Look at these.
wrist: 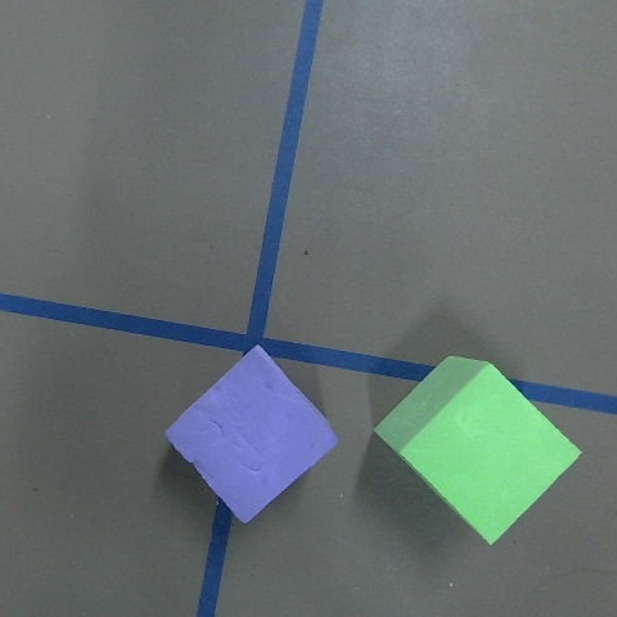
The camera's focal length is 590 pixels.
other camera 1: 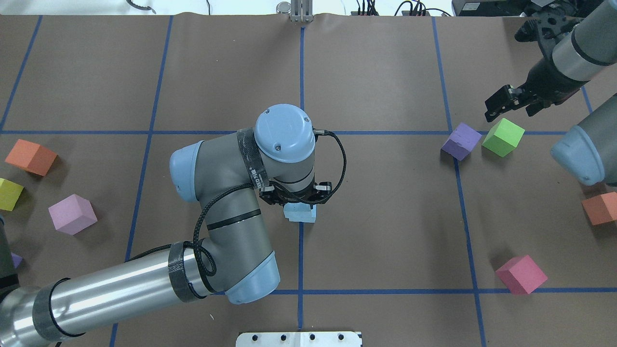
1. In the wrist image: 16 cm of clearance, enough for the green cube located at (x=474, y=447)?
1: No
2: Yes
2
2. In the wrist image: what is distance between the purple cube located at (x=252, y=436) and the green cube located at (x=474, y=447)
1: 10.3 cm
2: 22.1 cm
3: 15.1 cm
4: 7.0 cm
1
